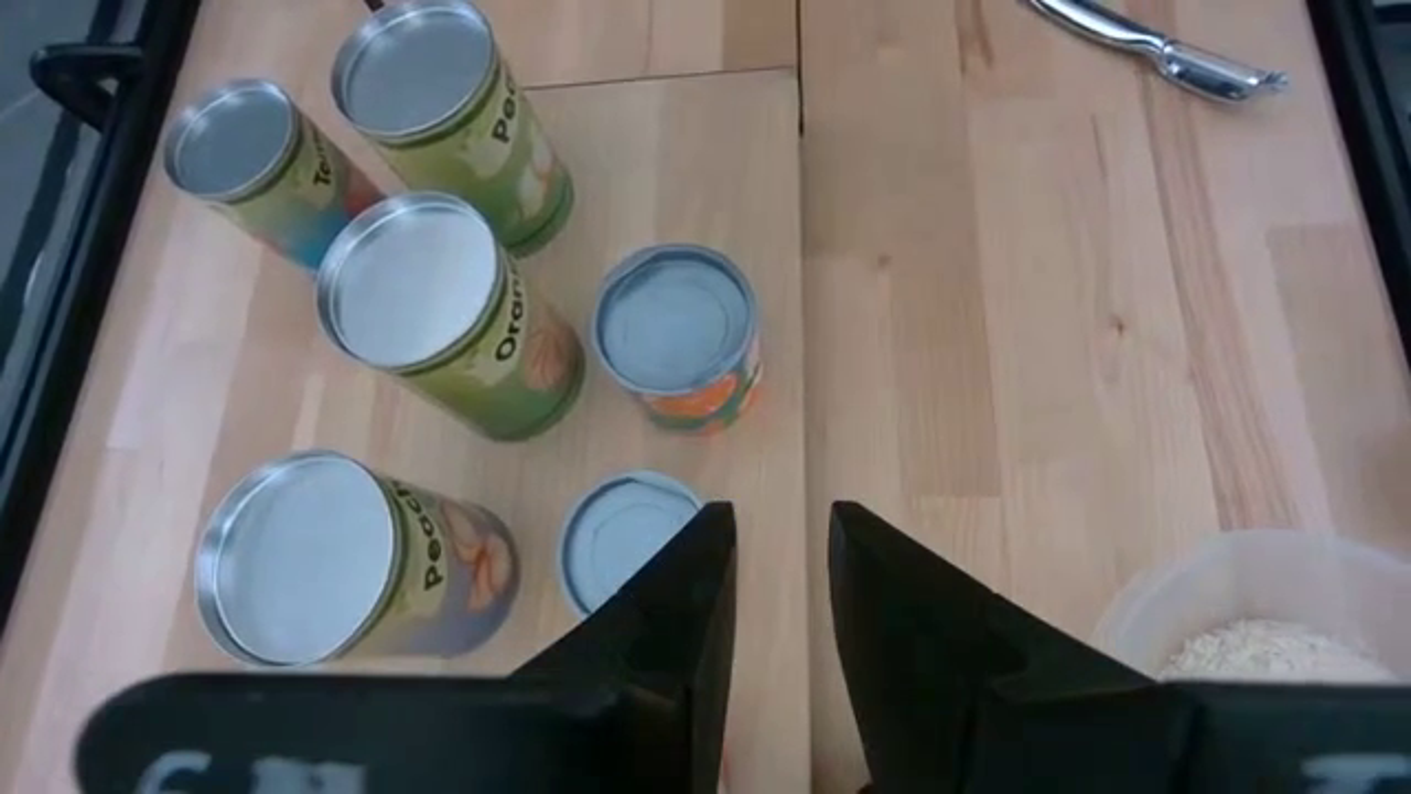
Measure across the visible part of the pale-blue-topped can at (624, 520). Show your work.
Actual size: about 5.9 cm
Endpoints: (562, 583), (668, 477)
Apparent size = sqrt((668 - 562)^2 + (583 - 477)^2) = 150 px
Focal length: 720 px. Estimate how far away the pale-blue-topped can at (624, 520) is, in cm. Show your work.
Distance from the camera = focal length * actual size / apparent size = 720 * 5.9 / 150 = 28.3 cm
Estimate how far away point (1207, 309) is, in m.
0.35
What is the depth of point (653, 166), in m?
0.37
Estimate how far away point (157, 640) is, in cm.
37.0
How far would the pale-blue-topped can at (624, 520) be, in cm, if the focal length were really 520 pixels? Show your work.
Distance from the camera = focal length * actual size / apparent size = 520 * 5.9 / 150 = 20.5 cm
